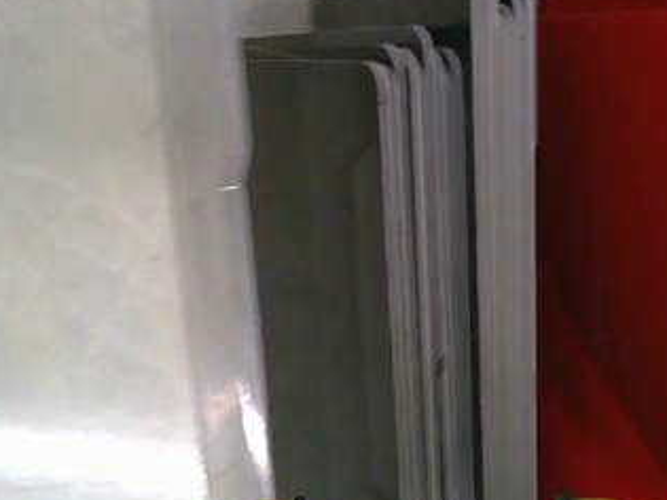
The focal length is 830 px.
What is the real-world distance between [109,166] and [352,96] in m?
0.068

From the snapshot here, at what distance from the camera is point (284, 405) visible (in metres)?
0.122

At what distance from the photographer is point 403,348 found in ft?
0.299

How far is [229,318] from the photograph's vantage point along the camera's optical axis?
15.1 centimetres

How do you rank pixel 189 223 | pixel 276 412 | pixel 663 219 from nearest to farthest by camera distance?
1. pixel 663 219
2. pixel 276 412
3. pixel 189 223

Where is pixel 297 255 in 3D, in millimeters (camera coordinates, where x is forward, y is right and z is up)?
(110, -4, -1)

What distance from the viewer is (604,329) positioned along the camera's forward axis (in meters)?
0.097

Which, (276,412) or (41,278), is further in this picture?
(41,278)

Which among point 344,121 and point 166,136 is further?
point 166,136

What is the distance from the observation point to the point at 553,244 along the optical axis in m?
0.101

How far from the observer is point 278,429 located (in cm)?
12.7

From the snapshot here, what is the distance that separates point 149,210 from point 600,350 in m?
0.082

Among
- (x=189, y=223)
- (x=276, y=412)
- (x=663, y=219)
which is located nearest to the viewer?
(x=663, y=219)

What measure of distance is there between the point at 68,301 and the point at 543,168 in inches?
3.55

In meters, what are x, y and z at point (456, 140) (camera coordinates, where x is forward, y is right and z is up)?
(0.086, 0.013, 0.011)

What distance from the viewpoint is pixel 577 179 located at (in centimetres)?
9.6

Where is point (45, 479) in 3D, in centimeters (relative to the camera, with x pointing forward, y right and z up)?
(16.0, -5.3, -4.2)

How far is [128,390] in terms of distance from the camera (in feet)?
0.509

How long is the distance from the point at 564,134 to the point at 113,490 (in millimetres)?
110

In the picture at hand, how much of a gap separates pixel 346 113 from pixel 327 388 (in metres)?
0.037

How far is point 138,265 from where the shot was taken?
0.149m

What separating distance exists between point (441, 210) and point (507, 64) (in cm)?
1.7

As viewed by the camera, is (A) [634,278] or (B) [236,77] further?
(B) [236,77]
